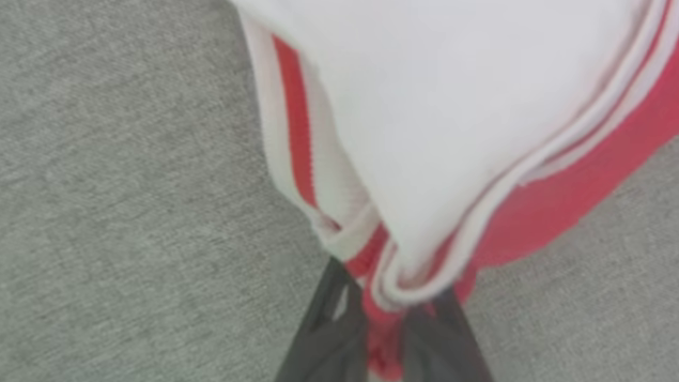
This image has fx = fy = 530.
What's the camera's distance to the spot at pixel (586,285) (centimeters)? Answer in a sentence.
The camera is separated from the spot at pixel (586,285) by 14.3 centimeters.
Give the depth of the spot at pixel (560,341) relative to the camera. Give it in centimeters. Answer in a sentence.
In camera coordinates, the spot at pixel (560,341) has a depth of 14.4 centimeters.
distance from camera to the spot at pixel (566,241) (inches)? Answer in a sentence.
Along the camera's viewing axis, the spot at pixel (566,241) is 5.6 inches out.
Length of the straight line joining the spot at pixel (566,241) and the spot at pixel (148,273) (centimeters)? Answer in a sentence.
The estimated distance from the spot at pixel (148,273) to the spot at pixel (566,241) is 11.2 centimeters.
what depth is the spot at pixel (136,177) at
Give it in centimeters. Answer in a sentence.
The z-distance from the camera to the spot at pixel (136,177) is 13.8 centimeters.
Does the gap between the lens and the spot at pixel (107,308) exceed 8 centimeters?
yes
